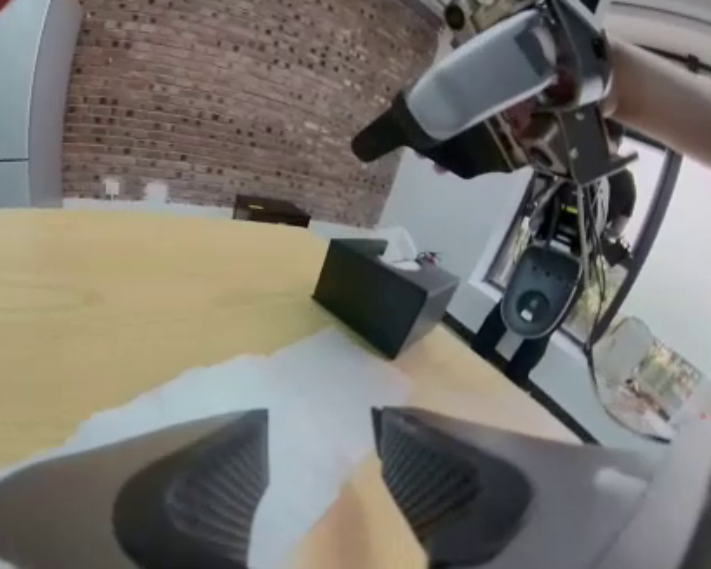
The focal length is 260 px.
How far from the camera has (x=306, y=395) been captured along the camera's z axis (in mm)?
166

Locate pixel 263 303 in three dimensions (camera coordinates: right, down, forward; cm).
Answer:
(-8.9, 1.9, 24.2)

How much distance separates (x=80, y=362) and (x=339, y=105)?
2.211 meters

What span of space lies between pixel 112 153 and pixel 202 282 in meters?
1.729

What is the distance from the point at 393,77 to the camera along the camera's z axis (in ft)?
6.191

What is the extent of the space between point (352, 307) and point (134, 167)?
1806mm

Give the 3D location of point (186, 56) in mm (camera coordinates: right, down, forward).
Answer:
(-955, -1368, 1052)

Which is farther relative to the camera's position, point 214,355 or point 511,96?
point 214,355

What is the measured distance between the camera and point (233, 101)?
136.6 centimetres

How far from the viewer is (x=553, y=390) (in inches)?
61.92

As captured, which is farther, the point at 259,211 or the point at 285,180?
the point at 285,180

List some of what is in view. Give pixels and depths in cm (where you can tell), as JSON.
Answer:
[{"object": "black tissue box", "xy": [383, 291], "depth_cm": 23.9}, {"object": "white cabinet", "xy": [0, 77]}]

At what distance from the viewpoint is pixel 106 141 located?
102.2cm

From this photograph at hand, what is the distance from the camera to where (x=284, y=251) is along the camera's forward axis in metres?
0.388

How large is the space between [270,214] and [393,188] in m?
1.446

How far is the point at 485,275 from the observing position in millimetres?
2175

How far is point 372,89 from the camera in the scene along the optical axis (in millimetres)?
1857

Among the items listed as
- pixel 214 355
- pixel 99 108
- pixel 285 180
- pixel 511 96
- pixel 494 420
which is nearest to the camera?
pixel 511 96
